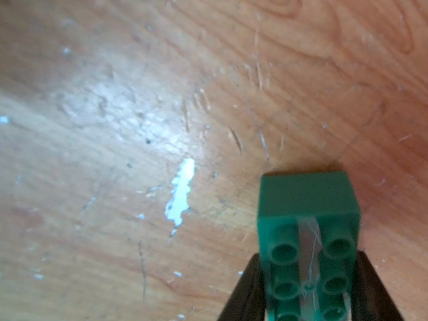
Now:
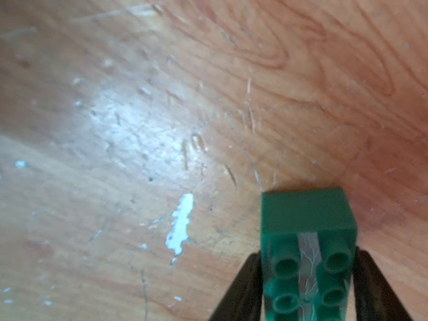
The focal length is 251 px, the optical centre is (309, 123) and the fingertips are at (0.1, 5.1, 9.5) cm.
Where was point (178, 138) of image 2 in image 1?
[179, 95]
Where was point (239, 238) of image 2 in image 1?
[243, 209]
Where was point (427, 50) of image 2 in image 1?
out of view
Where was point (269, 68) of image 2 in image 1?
[279, 16]
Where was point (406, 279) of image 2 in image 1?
[415, 256]
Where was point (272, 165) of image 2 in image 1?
[281, 129]
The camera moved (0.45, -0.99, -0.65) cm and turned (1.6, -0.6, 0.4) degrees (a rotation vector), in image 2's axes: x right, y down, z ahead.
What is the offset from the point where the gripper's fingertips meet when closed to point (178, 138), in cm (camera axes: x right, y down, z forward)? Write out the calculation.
Same point in image 1: (179, 95)
Lens distortion: small
With the camera's turn undone = (179, 95) rotated by (-1.6, 0.6, -0.4) degrees = (182, 103)
Shift in y = 103 - 138 = -35 px
Pixels from centre = 103 - 123 = -20 px
Depth = (focal length · move down - pixels from centre · move ahead) / shift = (251 · (-0.99) - (-20) · (-0.65)) / (-35) = (-248.49 - 13) / (-35) = -261.49 / (-35) = 7.5 cm
Right of the camera = (x - centre x) · depth / focal length = (178 - 309) · 7.5 / 251 = -3.9 cm
Down from the camera = (y - centre y) · depth / focal length = (138 - 123) · 7.5 / 251 = 0.4 cm
Offset = (right, down, depth) - fingertips = (-3.9, 0.4, 7.5) - (0.1, 5.1, 9.5) = (-4.0, -4.7, -2.0) cm
Would the fingertips close on that exact spot? no
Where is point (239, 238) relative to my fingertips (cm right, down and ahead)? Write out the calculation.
Same point in image 1: (243, 209)
Lens distortion: small, but non-square pixels can throw off triangulation
Estimated depth ≈ 10.0 cm
Right of the camera ≈ -2.8 cm
Down from the camera ≈ 4.3 cm
Offset = (right, down, depth) - fingertips = (-2.8, 4.3, 10.0) - (0.1, 5.1, 9.5) = (-2.9, -0.8, 0.5) cm
Would the fingertips close on that exact spot? maybe
